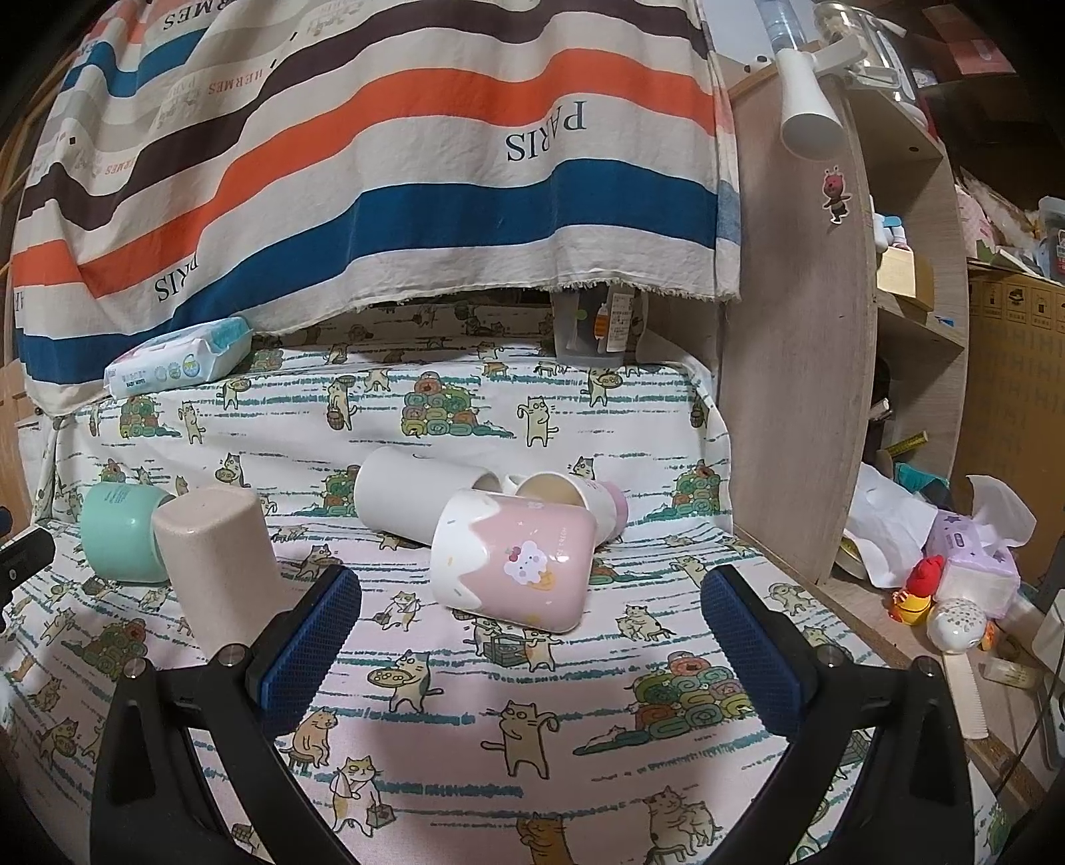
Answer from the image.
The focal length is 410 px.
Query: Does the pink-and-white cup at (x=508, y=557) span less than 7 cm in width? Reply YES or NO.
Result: NO
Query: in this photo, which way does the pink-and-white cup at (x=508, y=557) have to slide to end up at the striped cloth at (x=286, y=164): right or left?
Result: left
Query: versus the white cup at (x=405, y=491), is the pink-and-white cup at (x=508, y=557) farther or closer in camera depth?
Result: closer
